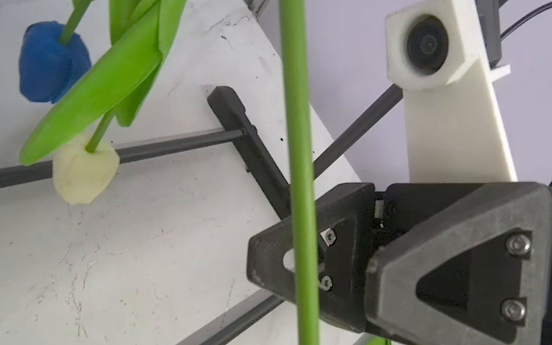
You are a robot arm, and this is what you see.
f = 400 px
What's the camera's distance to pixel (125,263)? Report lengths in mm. Maybe 356 mm.
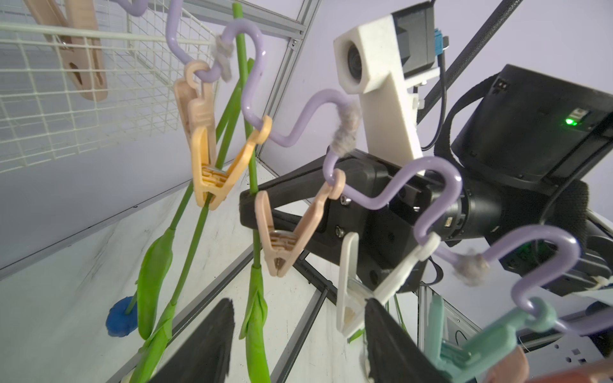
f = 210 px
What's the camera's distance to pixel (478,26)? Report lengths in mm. Maybe 432 mm.
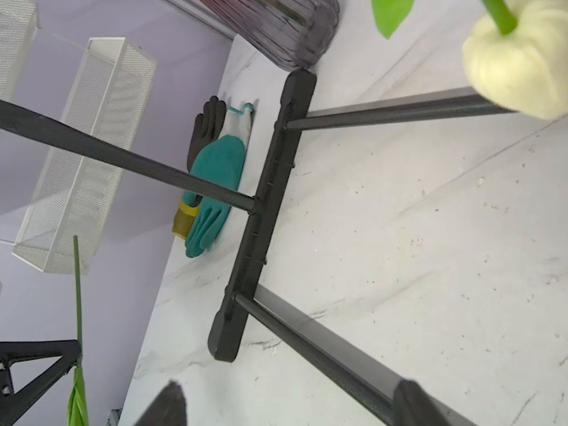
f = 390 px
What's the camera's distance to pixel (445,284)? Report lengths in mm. Maybe 244 mm.
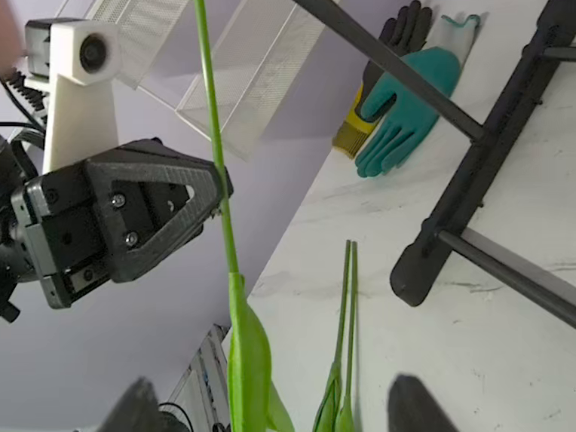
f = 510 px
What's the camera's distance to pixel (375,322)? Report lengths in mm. Maybe 539 mm.
